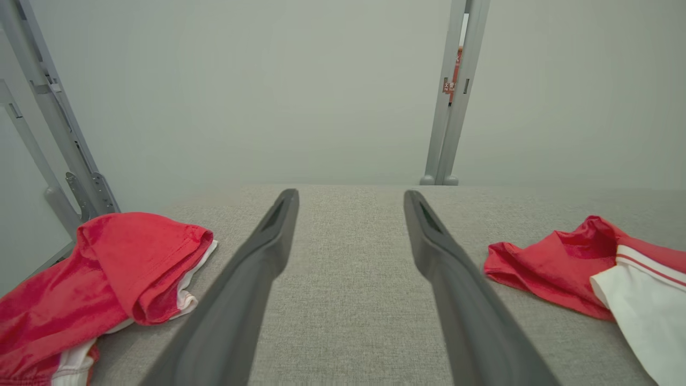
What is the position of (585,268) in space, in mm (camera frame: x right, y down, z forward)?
(236, 81, 245)

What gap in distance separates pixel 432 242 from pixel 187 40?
2.358ft

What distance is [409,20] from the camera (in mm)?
556

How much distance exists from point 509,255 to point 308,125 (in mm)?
538

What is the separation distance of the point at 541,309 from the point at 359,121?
53.4 cm

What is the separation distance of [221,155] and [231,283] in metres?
0.73

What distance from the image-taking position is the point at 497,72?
599mm

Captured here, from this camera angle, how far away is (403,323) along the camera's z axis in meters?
0.21

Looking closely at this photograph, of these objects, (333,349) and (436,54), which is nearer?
(333,349)

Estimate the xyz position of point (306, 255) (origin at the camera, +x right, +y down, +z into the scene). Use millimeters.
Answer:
(-38, 76, 282)

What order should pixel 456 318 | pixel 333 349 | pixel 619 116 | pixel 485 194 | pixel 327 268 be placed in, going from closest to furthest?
pixel 456 318
pixel 333 349
pixel 327 268
pixel 485 194
pixel 619 116

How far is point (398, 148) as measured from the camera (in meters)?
0.70

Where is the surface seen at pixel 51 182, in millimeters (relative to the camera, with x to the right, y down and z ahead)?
(-766, -6, 657)

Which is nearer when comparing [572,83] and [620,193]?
[620,193]

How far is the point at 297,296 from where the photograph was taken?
23.9cm

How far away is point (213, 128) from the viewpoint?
0.69 metres

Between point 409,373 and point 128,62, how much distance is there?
82.1 centimetres

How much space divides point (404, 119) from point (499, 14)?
0.29m

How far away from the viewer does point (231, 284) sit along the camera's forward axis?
0.213 ft

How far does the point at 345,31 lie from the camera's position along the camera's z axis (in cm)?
57.0

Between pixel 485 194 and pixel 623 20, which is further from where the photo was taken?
pixel 623 20

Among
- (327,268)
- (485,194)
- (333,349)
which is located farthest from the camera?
(485,194)

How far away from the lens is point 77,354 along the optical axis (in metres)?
0.17
